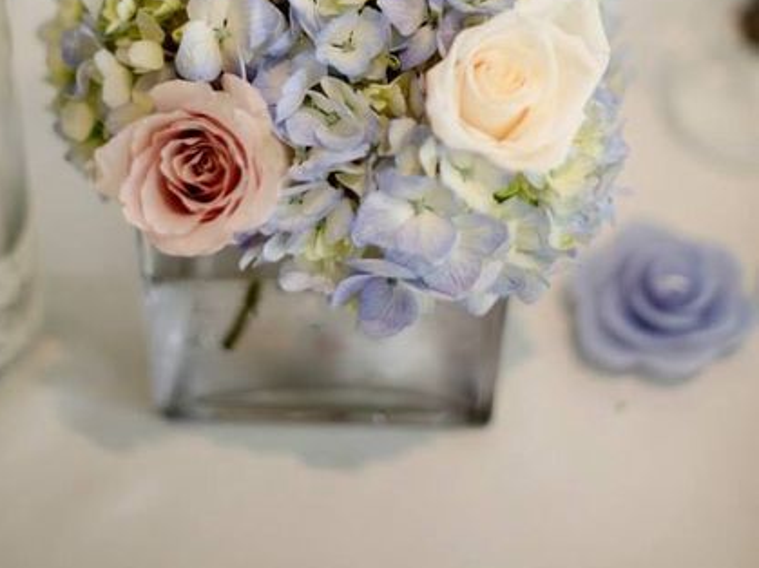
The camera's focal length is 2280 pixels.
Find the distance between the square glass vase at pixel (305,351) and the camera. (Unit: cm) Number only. 76.0
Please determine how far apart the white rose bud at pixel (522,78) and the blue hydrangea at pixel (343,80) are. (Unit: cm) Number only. 5.2
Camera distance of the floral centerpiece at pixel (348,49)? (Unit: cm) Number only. 65.7
